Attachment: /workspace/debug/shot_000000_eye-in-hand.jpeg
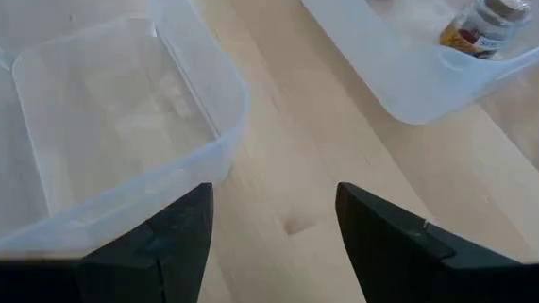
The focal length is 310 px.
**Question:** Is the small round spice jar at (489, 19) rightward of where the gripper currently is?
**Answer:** yes

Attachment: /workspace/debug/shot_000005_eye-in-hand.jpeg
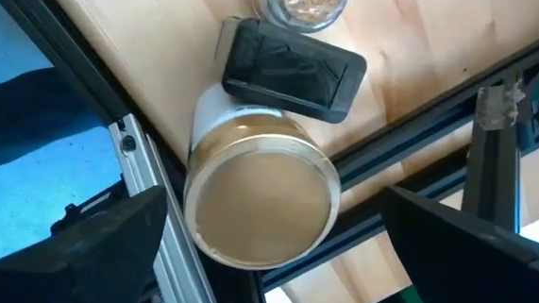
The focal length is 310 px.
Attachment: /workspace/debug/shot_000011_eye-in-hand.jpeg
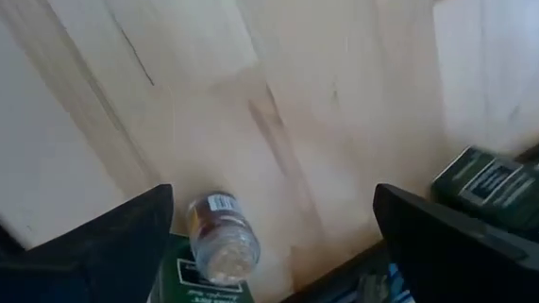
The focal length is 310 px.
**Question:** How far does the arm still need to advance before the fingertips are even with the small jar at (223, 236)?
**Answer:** 0.058 m

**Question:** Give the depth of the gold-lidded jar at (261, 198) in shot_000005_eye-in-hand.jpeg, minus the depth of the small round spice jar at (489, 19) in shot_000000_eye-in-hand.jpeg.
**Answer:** -0.106 m

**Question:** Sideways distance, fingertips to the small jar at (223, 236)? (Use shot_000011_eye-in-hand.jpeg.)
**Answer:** left 0.027 m

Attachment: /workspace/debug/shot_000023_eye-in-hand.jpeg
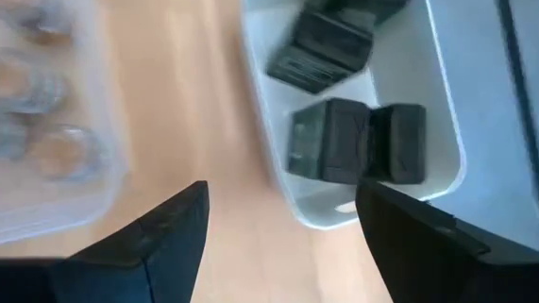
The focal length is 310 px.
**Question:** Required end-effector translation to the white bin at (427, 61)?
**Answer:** right 0.124 m, then up 0.035 m, then forward 0.145 m

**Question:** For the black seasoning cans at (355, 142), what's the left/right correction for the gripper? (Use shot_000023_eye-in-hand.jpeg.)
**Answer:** right 0.062 m

